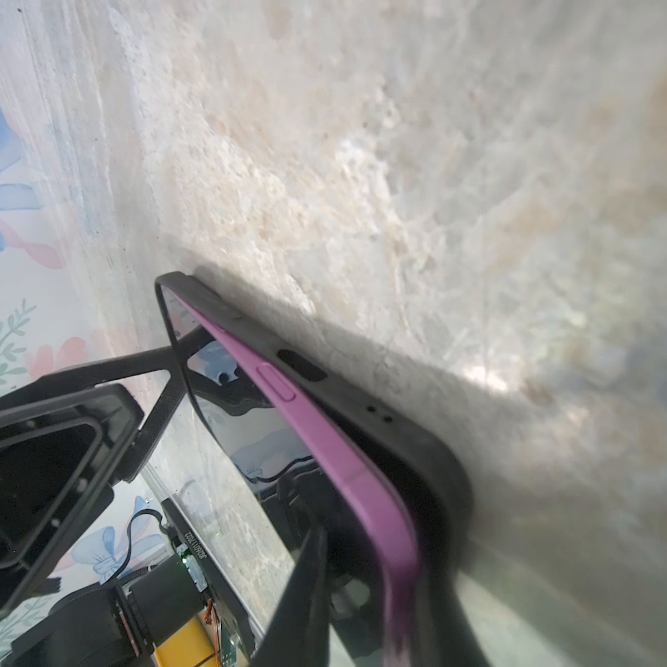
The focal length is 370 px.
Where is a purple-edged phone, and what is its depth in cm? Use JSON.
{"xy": [275, 459], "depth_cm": 11.0}
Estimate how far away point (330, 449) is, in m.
0.080
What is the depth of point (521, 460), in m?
0.070
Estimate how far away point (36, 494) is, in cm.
13.8
